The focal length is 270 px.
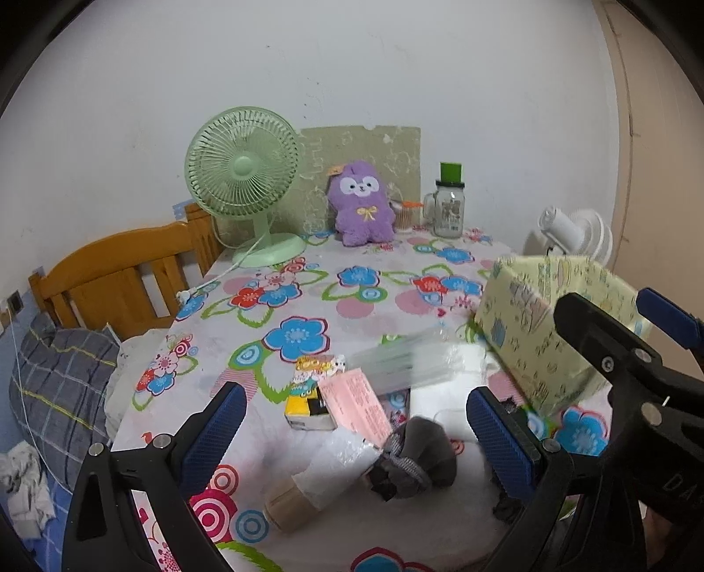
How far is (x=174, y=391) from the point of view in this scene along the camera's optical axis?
251mm

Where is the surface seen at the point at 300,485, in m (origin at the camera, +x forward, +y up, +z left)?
(0.153, -0.122, 0.037)

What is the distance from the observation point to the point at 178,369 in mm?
284

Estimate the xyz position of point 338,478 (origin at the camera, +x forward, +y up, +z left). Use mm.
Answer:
(157, -116, 11)

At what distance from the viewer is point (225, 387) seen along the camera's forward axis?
10.0 centimetres

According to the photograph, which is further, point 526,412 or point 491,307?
point 491,307

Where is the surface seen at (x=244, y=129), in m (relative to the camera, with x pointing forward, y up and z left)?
(0.362, 0.304, 0.189)

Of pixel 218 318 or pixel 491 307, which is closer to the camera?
pixel 491 307

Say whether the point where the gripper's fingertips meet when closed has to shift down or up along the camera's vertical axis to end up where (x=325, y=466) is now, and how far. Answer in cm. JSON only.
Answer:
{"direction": "down", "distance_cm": 7.4}

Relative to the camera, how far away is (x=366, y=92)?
52.5 centimetres

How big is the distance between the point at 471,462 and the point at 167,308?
86.0cm

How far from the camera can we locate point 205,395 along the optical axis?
25.0 centimetres

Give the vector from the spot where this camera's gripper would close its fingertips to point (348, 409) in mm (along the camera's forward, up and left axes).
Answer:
(73, -46, 5)

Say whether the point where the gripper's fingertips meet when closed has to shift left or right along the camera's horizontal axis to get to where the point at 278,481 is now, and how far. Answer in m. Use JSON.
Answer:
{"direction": "left", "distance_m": 0.061}

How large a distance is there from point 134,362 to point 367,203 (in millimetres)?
608

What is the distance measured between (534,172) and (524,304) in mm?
802

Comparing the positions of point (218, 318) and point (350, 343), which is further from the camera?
point (218, 318)

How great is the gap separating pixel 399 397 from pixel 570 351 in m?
0.16

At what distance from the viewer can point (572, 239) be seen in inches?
24.91

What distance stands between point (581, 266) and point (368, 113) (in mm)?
588

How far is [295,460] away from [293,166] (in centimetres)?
46.0

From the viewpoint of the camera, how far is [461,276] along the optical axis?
450 millimetres

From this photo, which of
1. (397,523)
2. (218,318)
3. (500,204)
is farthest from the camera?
(500,204)

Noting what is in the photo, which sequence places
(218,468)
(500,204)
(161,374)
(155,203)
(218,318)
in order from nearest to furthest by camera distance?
(218,468) < (161,374) < (218,318) < (155,203) < (500,204)

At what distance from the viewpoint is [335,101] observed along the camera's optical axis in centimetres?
52.8

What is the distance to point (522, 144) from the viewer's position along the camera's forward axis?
0.64m

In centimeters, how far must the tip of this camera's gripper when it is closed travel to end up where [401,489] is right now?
9.7
